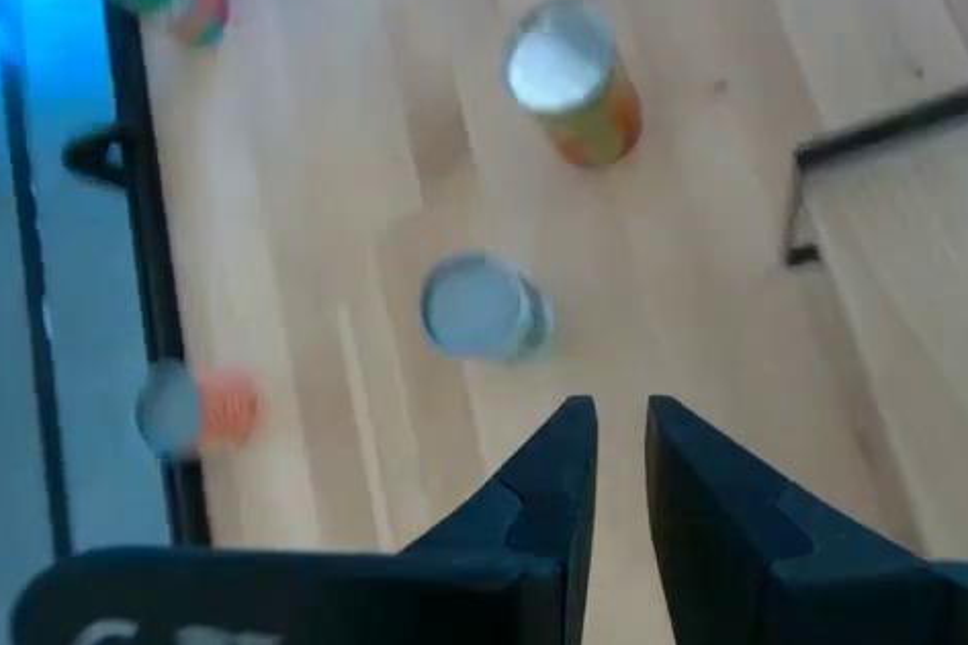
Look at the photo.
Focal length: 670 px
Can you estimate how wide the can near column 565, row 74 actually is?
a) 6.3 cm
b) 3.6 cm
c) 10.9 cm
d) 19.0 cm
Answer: a)
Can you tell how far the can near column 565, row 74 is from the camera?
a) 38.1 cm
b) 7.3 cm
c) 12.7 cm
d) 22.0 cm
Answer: a)
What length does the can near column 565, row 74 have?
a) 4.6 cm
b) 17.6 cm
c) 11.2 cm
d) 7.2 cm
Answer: c)
